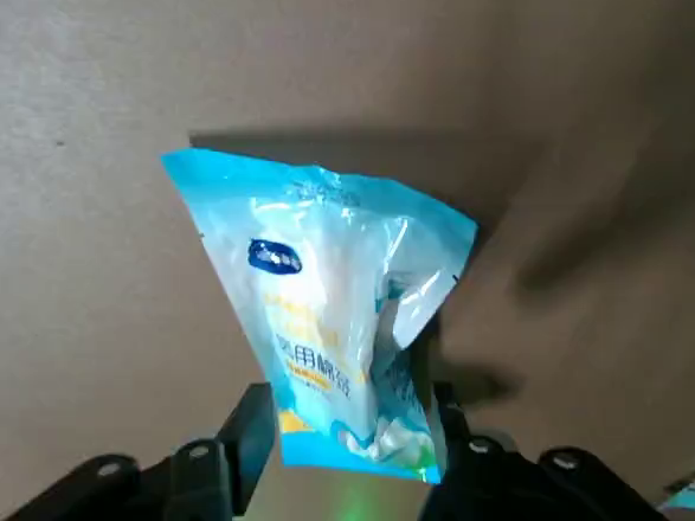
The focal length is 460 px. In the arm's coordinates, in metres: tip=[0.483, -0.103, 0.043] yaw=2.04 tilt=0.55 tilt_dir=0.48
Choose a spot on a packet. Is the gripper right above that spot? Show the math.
Packet: pixel (336, 309)
Spot straight below the gripper: (356, 371)
Gap right in the picture ≈ -0.007 m
Gap up in the picture ≈ 0.020 m
Picture right, in the arm's axes = (cos(yaw), sin(yaw)) = (cos(2.04), sin(2.04)) = (-0.452, 0.892)
Picture up, in the arm's axes = (-sin(yaw), cos(yaw)) = (-0.892, -0.452)
Move = gap right × picture right + gap up × picture up = -0.007 × (-0.452, 0.892) + 0.020 × (-0.892, -0.452) = (-0.015, -0.015) m
New position = tip + move = (0.483, -0.103) + (-0.015, -0.015) = (0.468, -0.118) m
Length of the move = √((-0.015)² + (-0.015)²) = 0.021 m
Lined up (within 0.02 m)? 0.021 ≥ 0.02, so no
